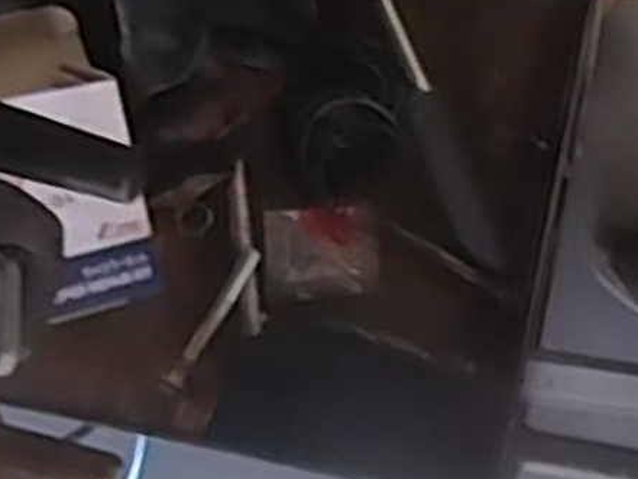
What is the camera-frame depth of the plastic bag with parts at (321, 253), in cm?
62.0
